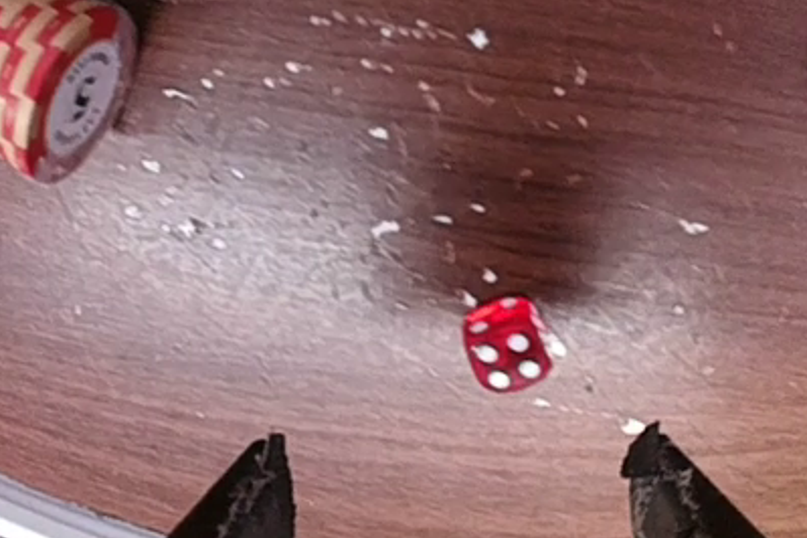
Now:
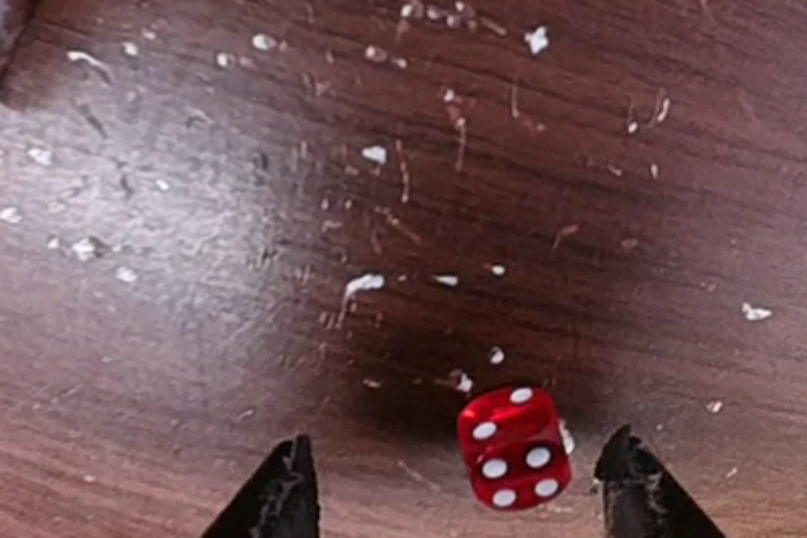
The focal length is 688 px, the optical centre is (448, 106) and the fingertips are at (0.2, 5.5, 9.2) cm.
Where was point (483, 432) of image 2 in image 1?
[478, 328]
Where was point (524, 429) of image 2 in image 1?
[506, 323]
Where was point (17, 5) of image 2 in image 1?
[125, 62]
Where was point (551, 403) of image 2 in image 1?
[531, 307]
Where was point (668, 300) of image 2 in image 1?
[617, 221]
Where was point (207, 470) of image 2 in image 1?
[289, 393]
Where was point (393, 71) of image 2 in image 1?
[383, 74]
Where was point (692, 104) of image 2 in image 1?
[603, 68]
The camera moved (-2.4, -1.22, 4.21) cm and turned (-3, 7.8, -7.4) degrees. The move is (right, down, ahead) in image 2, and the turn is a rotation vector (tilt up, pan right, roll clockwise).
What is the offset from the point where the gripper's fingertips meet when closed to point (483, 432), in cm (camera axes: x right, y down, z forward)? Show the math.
In image 1: (478, 328)
Lens distortion: too large to triangulate
Estimated depth: about 9.9 cm
Right of the camera: about 0.6 cm
Down from the camera: about 5.1 cm
From the fingertips = (right, down, depth) - fingertips = (0.6, 5.1, 9.9) - (0.2, 5.5, 9.2) = (0.4, -0.4, 0.7) cm
Between the fingers? maybe
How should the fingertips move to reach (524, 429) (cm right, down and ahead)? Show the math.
In image 1: (506, 323)
Lens distortion: too large to triangulate
Estimated depth: about 9.8 cm
Right of the camera: about 1.2 cm
Down from the camera: about 5.0 cm
From the fingertips = (right, down, depth) - fingertips = (1.2, 5.0, 9.8) - (0.2, 5.5, 9.2) = (1.0, -0.5, 0.6) cm
Between the fingers? maybe
